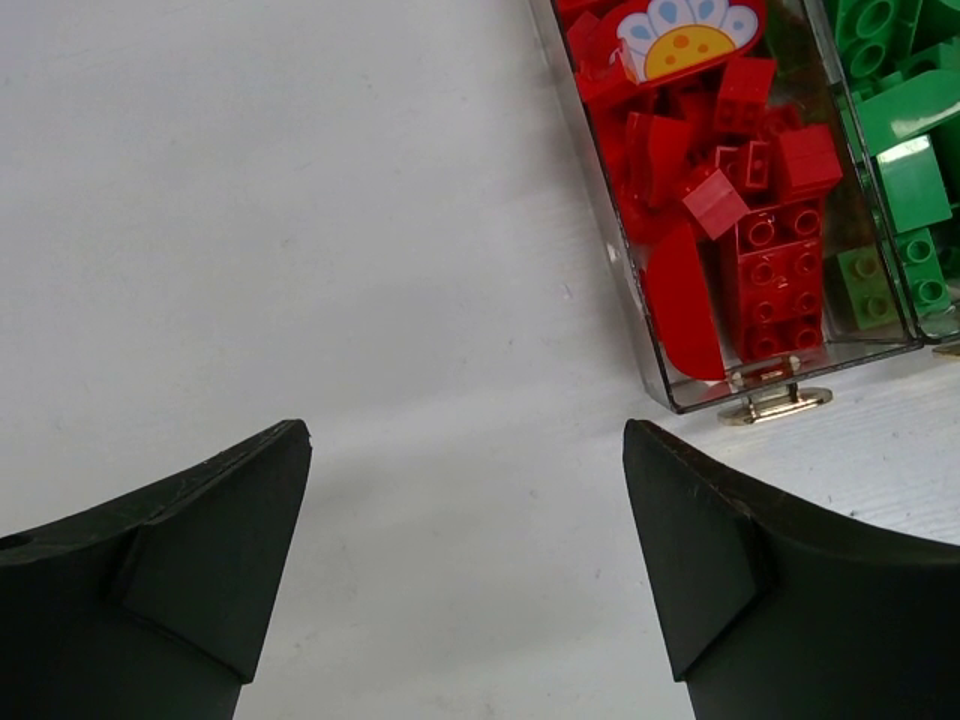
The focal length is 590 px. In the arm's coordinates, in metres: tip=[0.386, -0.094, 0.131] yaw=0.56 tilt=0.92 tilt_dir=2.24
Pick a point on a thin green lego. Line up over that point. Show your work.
Thin green lego: at (918, 254)
Where the gripper would land: (508, 409)
Error right in the image ≈ 0.160 m
Error up in the image ≈ 0.061 m
Image right, in the arm's axes = (cos(yaw), sin(yaw)) = (cos(0.56), sin(0.56)) = (0.847, 0.531)
Image up, in the arm's axes = (-sin(yaw), cos(yaw)) = (-0.531, 0.847)
Move = error right × image right + error up × image up = 0.160 × (0.847, 0.531) + 0.061 × (-0.531, 0.847) = (0.103, 0.137) m
Goal = tip + move = (0.386, -0.094) + (0.103, 0.137) = (0.489, 0.043) m
Distance to move = √(0.103² + 0.137²) = 0.171 m
Already lined up (within 0.02 m)? 0.171 ≥ 0.02, so no
